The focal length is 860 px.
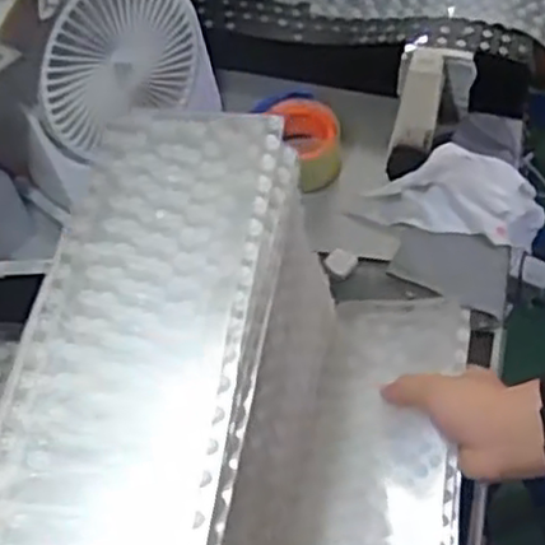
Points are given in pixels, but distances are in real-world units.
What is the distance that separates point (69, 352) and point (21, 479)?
0.081 m

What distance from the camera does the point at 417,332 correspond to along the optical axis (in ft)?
2.309

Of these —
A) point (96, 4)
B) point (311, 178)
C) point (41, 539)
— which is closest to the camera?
point (41, 539)

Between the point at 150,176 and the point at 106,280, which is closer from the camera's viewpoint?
the point at 106,280

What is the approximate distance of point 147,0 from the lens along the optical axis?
84.9cm

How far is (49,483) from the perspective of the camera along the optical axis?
0.458 m

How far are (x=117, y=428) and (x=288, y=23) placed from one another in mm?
664

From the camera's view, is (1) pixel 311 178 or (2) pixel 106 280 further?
(1) pixel 311 178

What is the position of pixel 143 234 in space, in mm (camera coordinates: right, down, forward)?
(-79, -21, 567)

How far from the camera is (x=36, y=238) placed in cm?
91.4

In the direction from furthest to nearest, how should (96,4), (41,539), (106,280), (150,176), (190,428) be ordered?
(96,4) > (150,176) > (106,280) > (190,428) > (41,539)

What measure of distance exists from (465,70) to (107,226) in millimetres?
503

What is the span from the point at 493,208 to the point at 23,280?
0.458 m

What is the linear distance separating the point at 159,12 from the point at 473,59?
0.316 m

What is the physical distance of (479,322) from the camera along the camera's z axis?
778mm

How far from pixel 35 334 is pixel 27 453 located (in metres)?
0.079

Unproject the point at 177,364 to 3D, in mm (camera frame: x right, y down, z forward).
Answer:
(-53, 54, 504)

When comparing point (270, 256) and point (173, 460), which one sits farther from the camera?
point (270, 256)

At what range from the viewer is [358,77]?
1.003 meters

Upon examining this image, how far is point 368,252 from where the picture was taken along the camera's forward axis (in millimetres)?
854

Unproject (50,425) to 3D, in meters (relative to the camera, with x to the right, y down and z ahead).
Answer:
(-0.119, 0.084, 0.481)

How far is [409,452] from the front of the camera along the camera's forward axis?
65.4cm

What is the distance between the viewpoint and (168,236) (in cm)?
55.9
